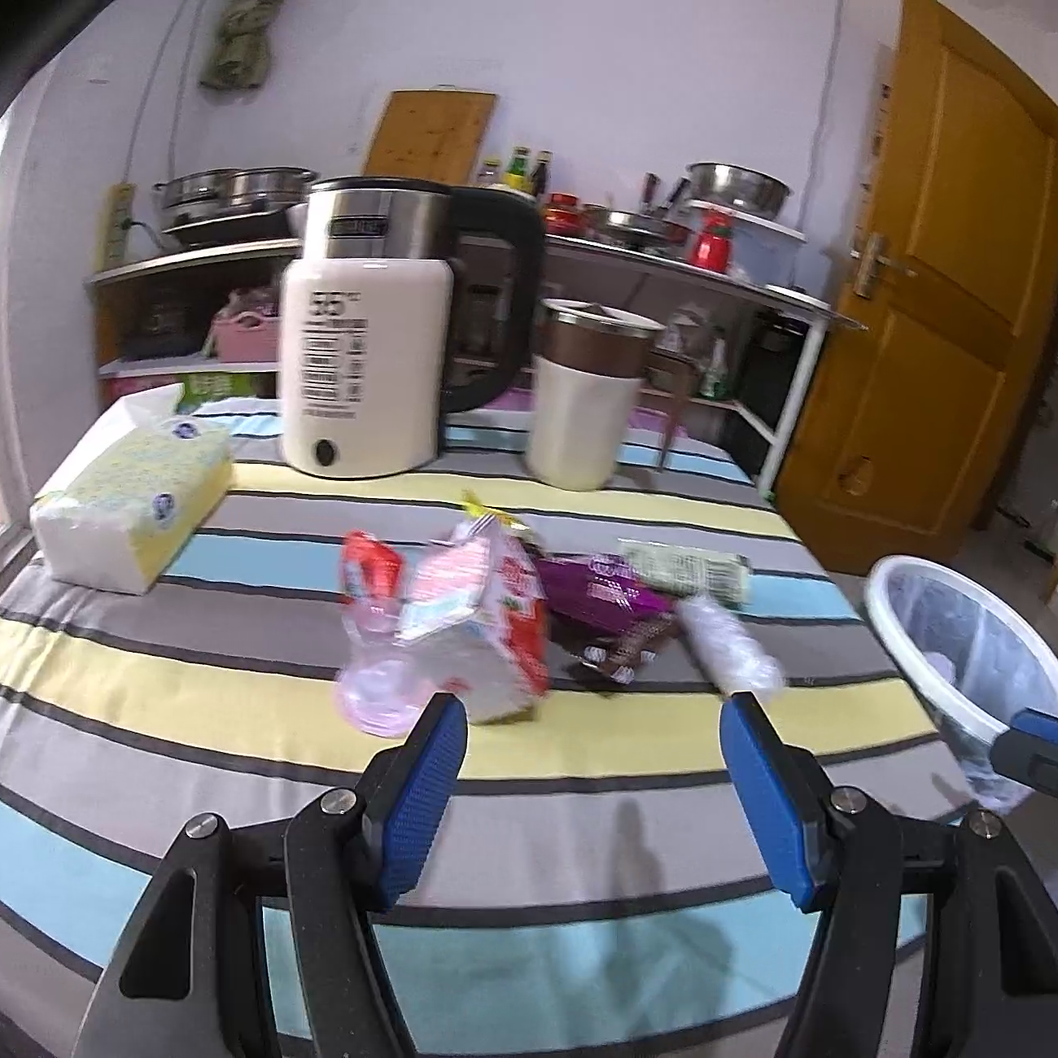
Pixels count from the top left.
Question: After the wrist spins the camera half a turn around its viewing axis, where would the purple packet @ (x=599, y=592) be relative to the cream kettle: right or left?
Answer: left

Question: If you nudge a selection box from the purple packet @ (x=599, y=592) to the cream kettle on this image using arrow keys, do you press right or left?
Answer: left

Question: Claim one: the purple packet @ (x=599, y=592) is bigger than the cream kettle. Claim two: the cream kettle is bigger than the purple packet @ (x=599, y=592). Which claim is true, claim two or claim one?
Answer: claim two

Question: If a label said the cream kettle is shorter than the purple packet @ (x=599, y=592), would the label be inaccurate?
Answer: yes

